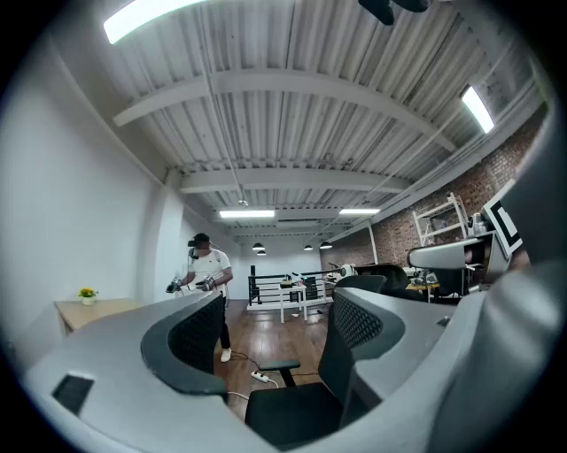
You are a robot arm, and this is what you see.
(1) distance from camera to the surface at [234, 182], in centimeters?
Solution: Approx. 225.6cm
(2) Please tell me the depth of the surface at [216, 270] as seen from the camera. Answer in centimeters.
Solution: Approx. 151.6cm
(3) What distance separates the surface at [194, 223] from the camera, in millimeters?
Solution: Approx. 3148mm
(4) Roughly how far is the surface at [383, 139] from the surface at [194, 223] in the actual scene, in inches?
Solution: Approx. 176.1in
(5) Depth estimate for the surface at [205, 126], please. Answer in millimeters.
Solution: Approx. 1431mm
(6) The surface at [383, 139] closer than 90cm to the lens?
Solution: No
